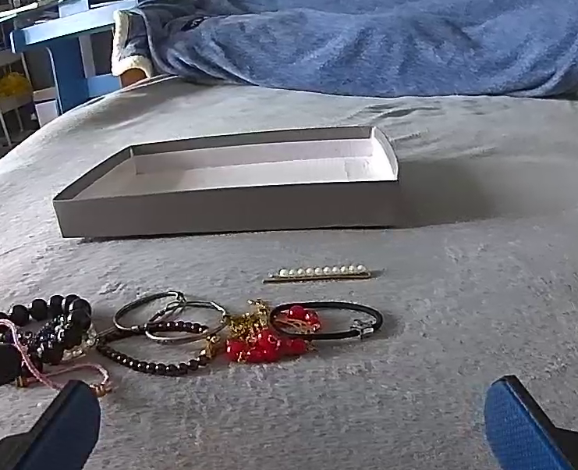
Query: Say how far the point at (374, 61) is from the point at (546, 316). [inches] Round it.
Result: 35
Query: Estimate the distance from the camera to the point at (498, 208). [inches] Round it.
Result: 15
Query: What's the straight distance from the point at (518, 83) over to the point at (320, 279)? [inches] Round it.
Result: 32
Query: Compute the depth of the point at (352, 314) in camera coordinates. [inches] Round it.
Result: 11
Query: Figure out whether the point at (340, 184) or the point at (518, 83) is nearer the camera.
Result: point at (340, 184)
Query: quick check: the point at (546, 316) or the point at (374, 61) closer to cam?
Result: point at (546, 316)
